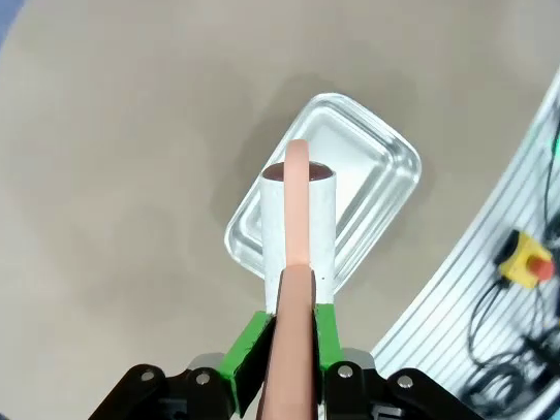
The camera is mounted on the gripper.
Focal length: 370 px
Is the surface at 497,374 set back farther from the camera than the surface at 173,201? Yes or no? yes
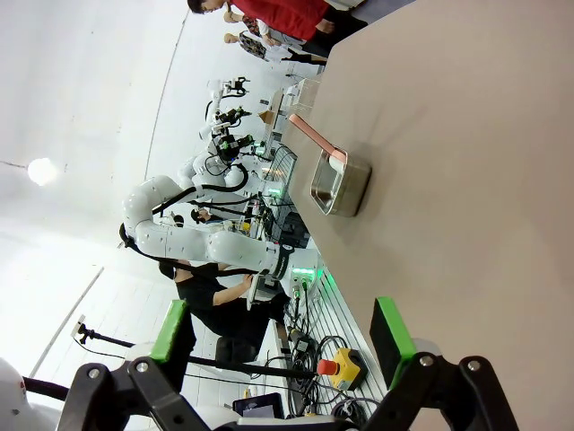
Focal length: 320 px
Is the surface at 30,216 set back farther from the camera than the surface at 448,252? Yes or no? yes
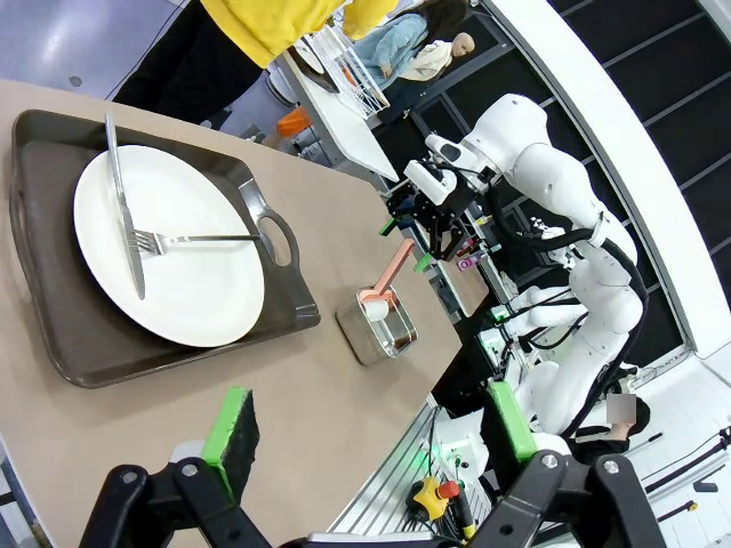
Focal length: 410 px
Is the surface at 171,411 set back farther from the camera than the surface at 690,354? Yes or no? no
